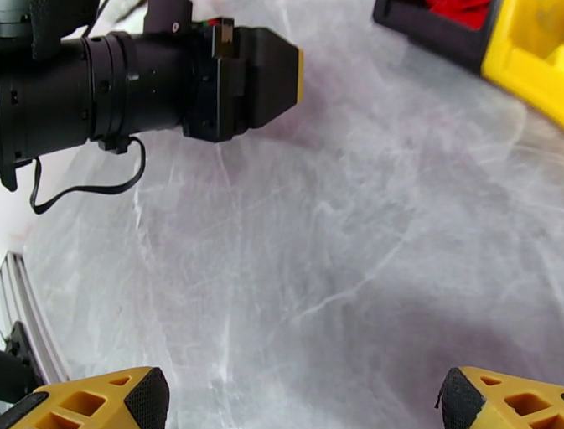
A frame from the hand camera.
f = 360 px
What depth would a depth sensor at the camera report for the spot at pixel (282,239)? 231 mm
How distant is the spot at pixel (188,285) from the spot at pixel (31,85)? 178 mm
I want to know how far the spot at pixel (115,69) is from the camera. 139 mm
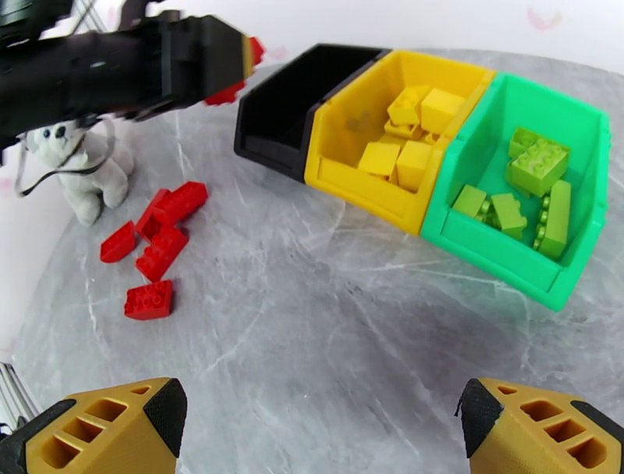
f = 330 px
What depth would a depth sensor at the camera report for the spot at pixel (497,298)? 217 mm
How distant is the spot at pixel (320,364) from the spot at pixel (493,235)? 153 mm
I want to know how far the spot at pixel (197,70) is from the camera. 177 mm
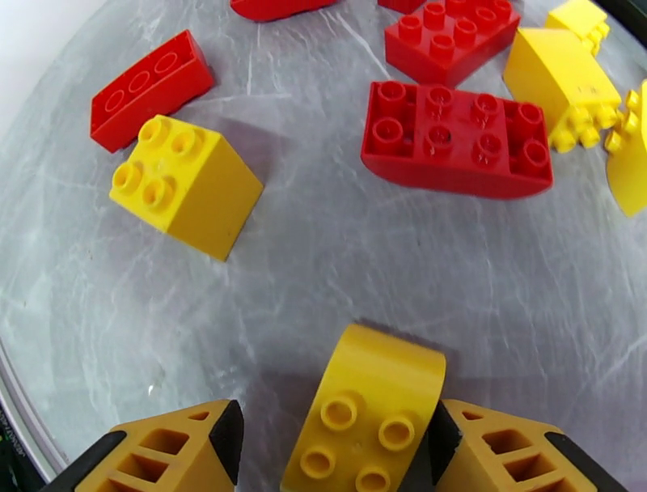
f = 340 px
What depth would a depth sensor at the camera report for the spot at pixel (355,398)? 81 mm
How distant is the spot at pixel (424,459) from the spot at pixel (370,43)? 169 mm
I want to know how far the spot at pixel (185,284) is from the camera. 120 mm
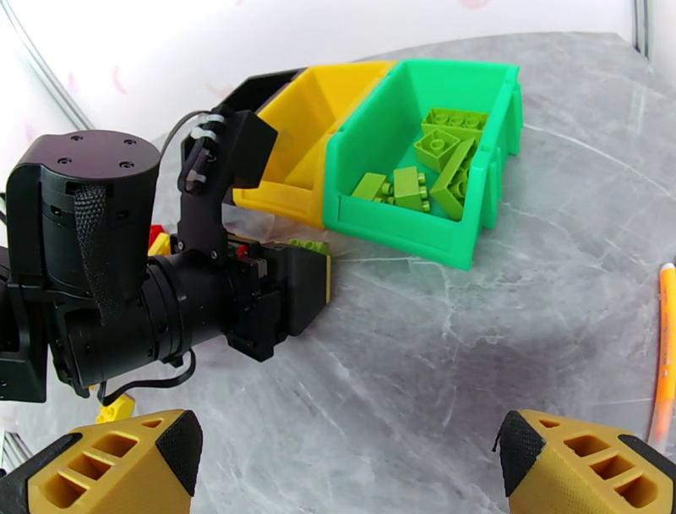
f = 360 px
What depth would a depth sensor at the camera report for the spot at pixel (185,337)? 175 mm
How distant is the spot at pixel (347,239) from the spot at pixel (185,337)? 168 mm
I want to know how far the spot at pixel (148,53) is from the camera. 522 mm
